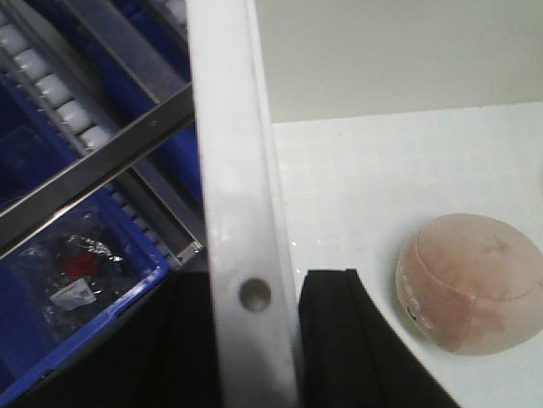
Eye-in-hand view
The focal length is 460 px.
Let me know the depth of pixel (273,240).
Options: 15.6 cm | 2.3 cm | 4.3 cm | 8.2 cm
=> 8.2 cm
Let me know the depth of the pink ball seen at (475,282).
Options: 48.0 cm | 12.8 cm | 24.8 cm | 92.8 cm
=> 24.8 cm
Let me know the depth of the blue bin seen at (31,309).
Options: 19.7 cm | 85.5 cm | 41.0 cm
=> 85.5 cm
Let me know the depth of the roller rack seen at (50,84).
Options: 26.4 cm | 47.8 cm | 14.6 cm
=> 47.8 cm
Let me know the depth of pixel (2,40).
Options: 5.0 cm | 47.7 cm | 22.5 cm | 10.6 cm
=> 47.7 cm
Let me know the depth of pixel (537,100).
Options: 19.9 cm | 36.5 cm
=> 36.5 cm
